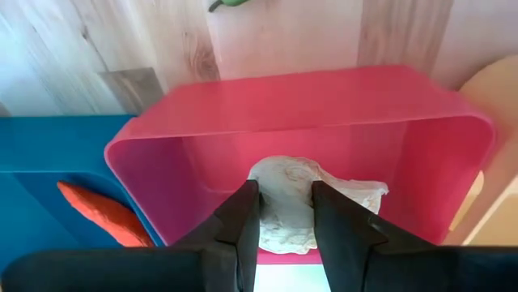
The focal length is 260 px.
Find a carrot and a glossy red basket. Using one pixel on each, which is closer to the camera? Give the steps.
Carrot: pixel (102, 215), depth ≈ 25.0 cm
Glossy red basket: pixel (324, 105), depth ≈ 12.6 cm
Comparison: 12.6 < 25.0
Closer to the camera: glossy red basket
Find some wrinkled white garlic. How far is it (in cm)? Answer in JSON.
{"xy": [301, 199], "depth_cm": 10.4}
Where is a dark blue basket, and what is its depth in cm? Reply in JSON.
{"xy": [33, 154], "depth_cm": 16.1}
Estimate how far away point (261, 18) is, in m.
0.15
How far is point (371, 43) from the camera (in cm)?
15.3
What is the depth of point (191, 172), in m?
0.23
